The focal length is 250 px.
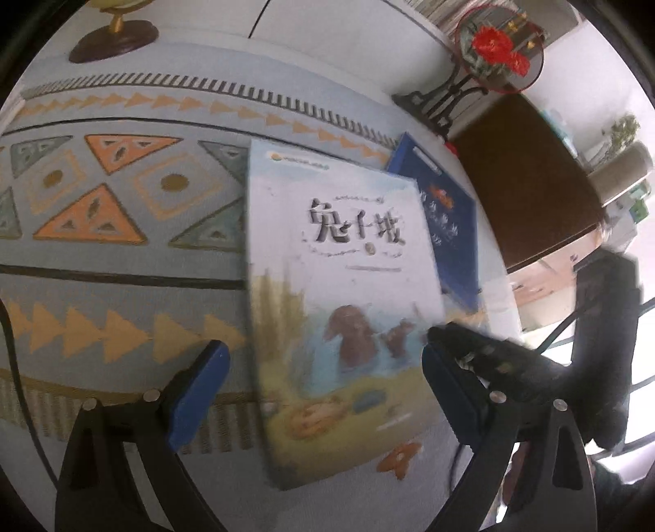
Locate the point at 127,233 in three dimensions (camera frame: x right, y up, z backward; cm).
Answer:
(-10.7, 2.1, -10.4)

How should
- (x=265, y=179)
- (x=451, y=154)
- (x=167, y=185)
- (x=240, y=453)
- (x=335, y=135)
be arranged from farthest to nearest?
(x=451, y=154) > (x=335, y=135) > (x=265, y=179) > (x=167, y=185) > (x=240, y=453)

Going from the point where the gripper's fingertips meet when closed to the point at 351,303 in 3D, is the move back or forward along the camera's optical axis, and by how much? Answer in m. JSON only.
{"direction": "forward", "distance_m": 0.029}

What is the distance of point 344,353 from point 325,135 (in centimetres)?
20.1

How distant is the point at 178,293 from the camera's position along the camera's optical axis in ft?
0.363

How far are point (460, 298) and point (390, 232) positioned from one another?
0.110 m

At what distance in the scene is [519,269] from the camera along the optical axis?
1.274 feet

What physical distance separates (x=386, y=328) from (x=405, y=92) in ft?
1.609

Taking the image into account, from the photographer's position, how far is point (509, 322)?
0.998ft

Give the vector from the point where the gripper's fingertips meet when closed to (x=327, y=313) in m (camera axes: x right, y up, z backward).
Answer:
(0.002, 0.011, -0.019)

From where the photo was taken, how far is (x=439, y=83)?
1.216ft

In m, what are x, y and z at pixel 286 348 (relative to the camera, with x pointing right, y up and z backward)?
(-0.021, -0.041, -0.130)

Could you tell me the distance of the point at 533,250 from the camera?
351 mm

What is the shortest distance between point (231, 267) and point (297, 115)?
17.7 cm

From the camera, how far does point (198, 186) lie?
0.136 meters

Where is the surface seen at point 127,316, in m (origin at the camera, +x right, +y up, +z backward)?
(-0.095, -0.021, -0.092)

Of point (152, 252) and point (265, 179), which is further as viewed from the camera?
point (265, 179)

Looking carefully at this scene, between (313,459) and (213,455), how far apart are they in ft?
0.177

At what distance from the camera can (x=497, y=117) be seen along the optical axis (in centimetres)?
39.9

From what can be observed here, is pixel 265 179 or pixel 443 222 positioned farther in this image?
pixel 443 222

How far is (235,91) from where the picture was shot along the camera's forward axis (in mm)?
187

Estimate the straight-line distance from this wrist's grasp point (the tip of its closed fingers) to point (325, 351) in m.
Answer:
0.014

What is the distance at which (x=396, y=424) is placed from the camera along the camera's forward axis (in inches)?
5.68

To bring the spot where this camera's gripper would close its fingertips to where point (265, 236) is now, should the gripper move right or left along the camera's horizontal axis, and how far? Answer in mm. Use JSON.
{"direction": "left", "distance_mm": 35}

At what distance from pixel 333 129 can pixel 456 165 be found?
32.3 centimetres

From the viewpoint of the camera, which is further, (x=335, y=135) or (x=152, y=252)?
(x=335, y=135)

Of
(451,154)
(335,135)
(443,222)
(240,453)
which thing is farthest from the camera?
(451,154)
